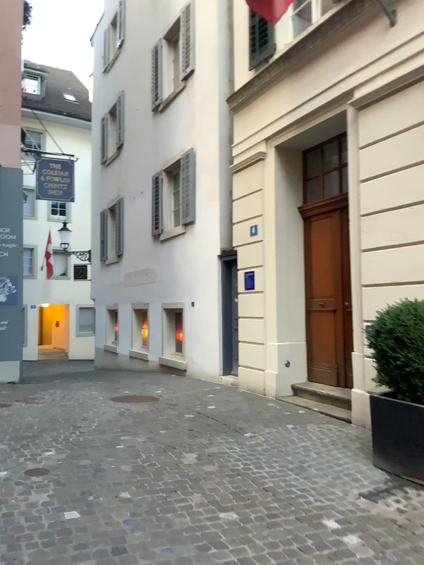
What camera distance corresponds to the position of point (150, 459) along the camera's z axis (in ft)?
12.9

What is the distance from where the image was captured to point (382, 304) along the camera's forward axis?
482 cm

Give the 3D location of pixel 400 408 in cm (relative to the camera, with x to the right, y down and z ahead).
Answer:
(147, 103, 367)

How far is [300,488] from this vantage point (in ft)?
11.4

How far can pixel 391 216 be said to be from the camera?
187 inches

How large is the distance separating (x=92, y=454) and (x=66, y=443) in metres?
0.40

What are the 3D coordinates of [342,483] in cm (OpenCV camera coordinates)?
(100, 158, 359)

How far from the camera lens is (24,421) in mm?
4969

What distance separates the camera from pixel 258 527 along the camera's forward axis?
9.28 feet

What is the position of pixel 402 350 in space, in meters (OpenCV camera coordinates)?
(1.50, 0.59, 3.71)

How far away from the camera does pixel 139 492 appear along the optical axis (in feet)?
10.6

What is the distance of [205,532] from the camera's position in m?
2.73

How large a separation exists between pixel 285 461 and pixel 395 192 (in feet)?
9.16

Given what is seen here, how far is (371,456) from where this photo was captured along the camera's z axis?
4133mm
